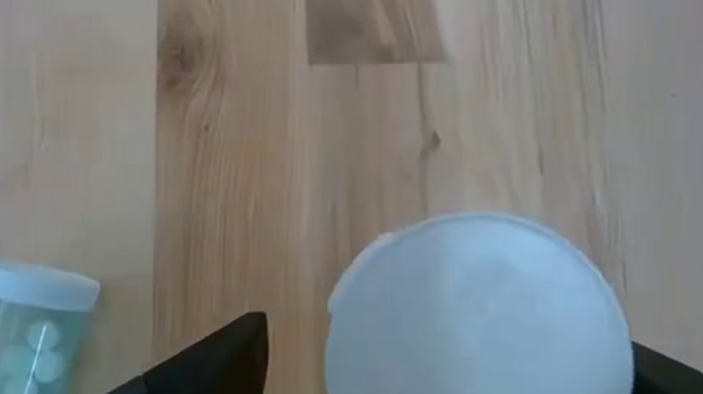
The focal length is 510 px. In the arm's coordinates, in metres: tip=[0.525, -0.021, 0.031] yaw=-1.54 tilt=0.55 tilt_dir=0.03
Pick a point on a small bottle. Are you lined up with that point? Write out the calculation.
Small bottle: pixel (35, 306)
Going straight down, the gripper lands at: (408, 331)
Error right in the image ~ -0.087 m
Error up in the image ~ 0.006 m
Image right, in the arm's axes = (cos(yaw), sin(yaw)) = (cos(-1.54), sin(-1.54)) = (0.031, -1.000)
Image up, in the arm's axes = (-sin(yaw), cos(yaw)) = (1.000, 0.031)
Move = error right * image right + error up * image up = -0.087 * (0.031, -1.000) + 0.006 * (1.000, 0.031) = (0.003, 0.087) m
New position = tip + move = (0.525, -0.021) + (0.003, 0.087) = (0.528, 0.066) m
Distance to move = sqrt(0.003**2 + 0.087**2) = 0.087 m
Lined up (within 0.02 m)? 0.087 >= 0.02, so no
